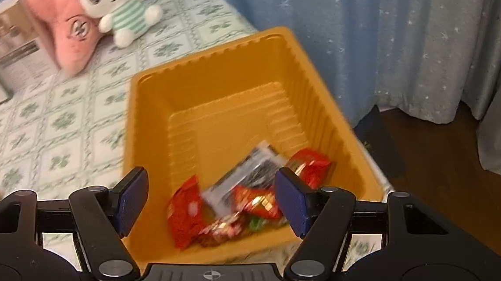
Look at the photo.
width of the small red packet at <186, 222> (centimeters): 3
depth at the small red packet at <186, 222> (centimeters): 30
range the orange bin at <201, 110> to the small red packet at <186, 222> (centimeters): 18
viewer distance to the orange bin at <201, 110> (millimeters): 449
